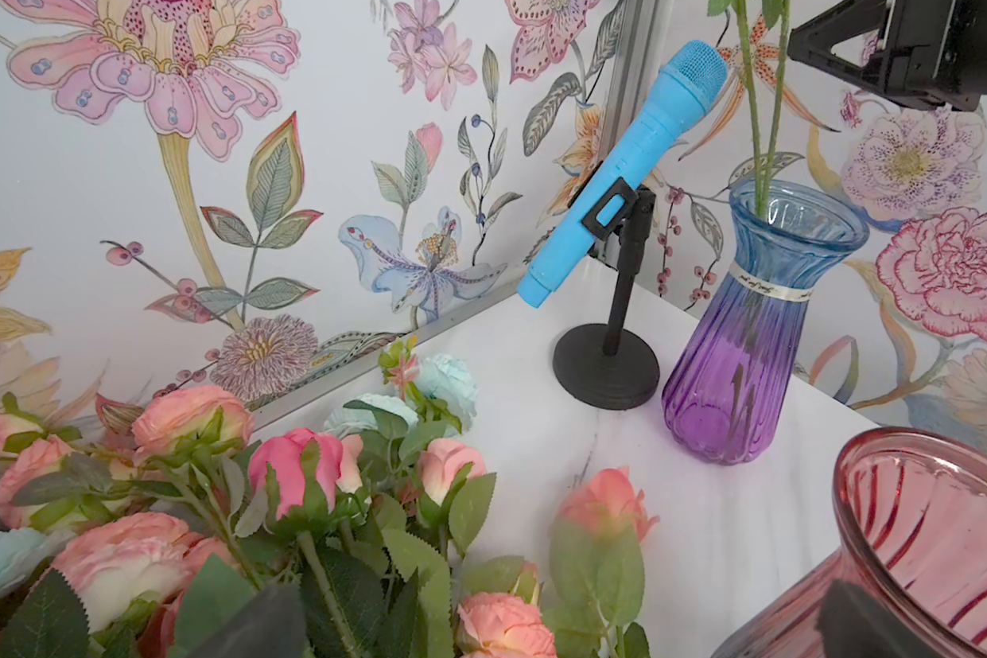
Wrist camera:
Question: If this photo were printed as a transparency, would the toy blue microphone appear on the right or left when viewed face-down?
Answer: left

Question: Would a rule saying the gripper must be to the left of the toy blue microphone, in the camera's view, be satisfied?
Answer: yes

